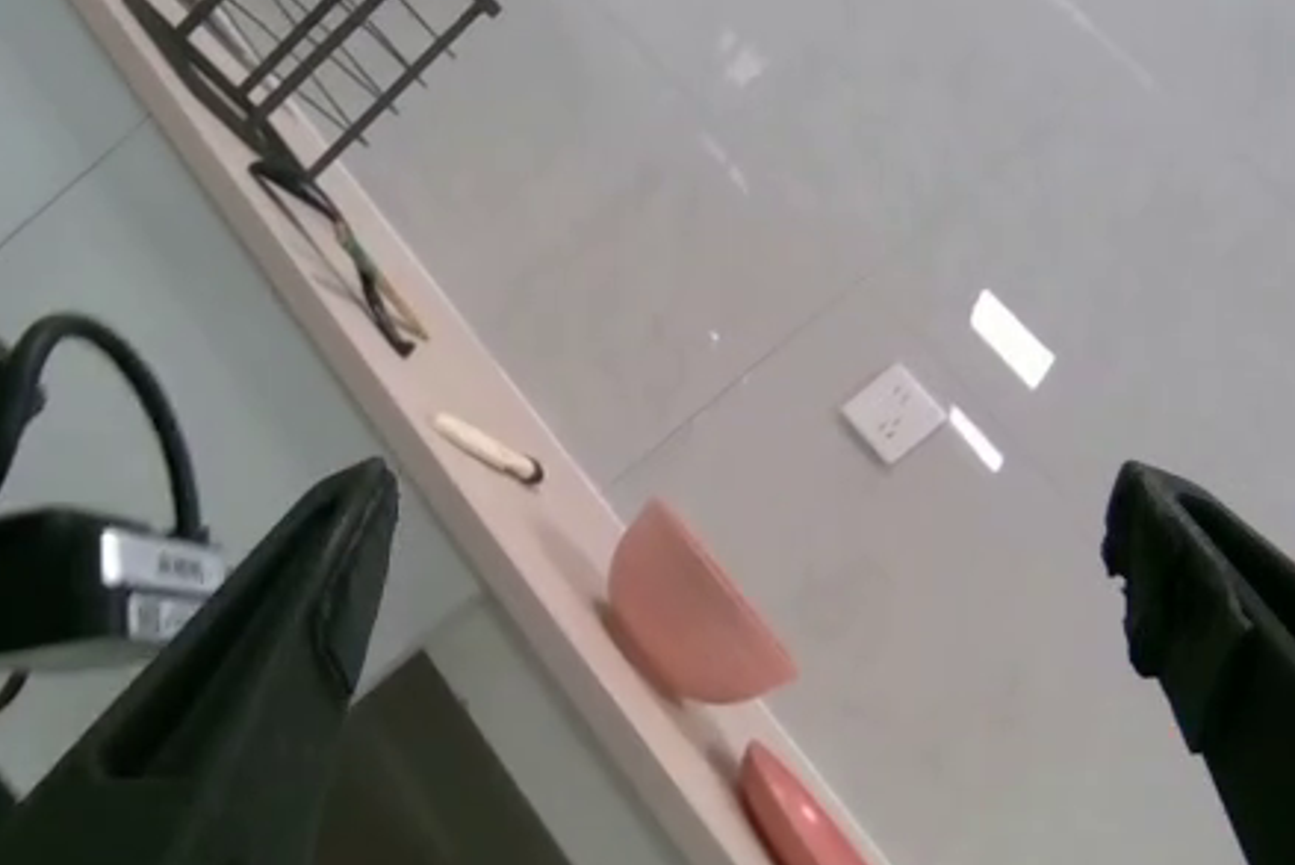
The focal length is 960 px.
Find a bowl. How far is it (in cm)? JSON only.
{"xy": [697, 612], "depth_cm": 54.5}
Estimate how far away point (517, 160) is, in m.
1.25
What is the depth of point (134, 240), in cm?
59.9
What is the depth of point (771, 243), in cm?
114.1
